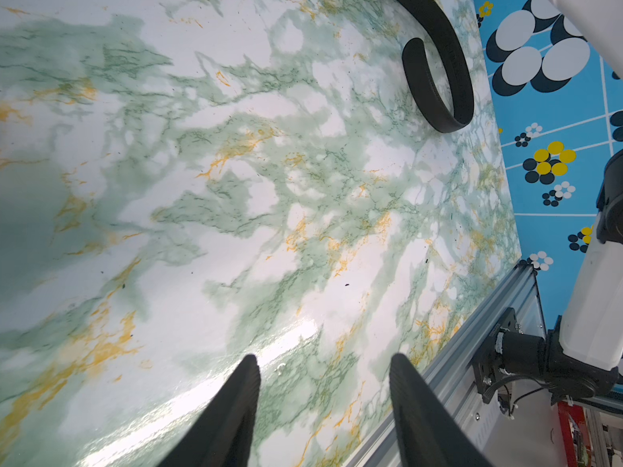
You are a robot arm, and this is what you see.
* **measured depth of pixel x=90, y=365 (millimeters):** 148
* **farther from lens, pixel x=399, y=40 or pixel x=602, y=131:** pixel x=602, y=131
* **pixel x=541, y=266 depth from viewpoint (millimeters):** 646
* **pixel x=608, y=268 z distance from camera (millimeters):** 274
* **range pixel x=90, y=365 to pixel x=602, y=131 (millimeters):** 844
